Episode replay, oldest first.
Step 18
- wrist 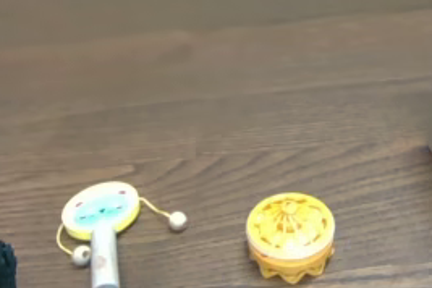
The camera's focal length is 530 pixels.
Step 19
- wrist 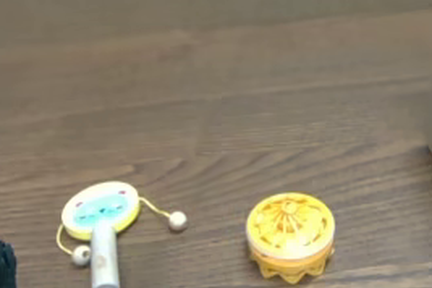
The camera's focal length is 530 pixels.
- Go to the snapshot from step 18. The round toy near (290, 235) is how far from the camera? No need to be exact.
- 298mm.
